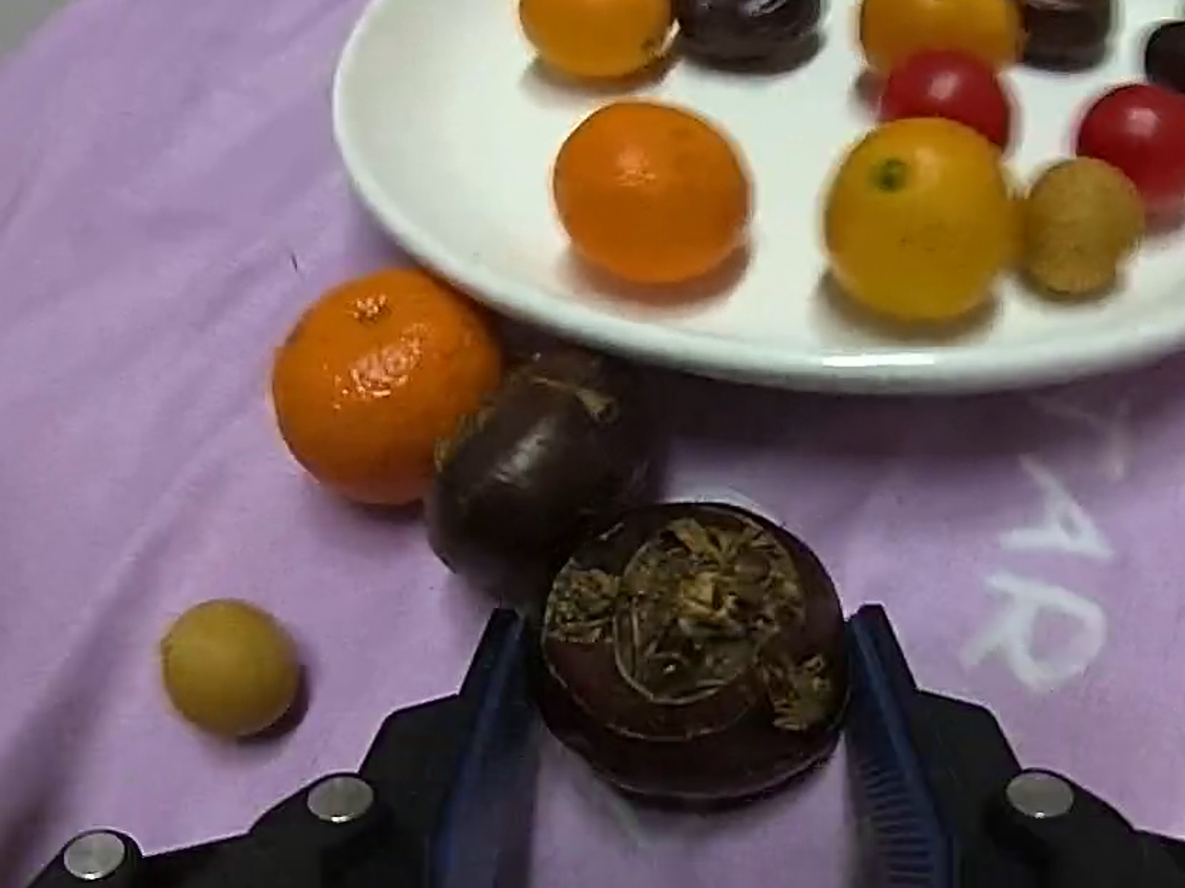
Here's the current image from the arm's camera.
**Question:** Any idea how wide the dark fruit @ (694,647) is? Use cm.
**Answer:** 3.9 centimeters.

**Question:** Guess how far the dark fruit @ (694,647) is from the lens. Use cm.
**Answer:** 10.2 centimeters.

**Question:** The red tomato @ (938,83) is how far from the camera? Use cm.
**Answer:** 16.0 centimeters.

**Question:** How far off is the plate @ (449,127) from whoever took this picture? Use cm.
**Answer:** 20.7 centimeters.

